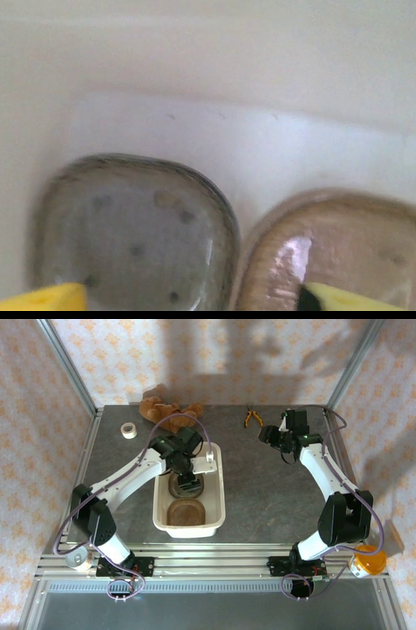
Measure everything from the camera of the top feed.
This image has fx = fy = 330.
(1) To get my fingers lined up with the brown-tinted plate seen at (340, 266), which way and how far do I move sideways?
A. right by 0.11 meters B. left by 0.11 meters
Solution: A
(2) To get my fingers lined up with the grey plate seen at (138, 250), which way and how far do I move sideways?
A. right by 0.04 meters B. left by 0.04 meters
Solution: B
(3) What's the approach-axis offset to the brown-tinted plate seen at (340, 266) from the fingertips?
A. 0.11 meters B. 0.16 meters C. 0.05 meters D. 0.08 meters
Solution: A
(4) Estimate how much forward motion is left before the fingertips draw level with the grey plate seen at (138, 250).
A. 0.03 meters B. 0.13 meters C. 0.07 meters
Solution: B
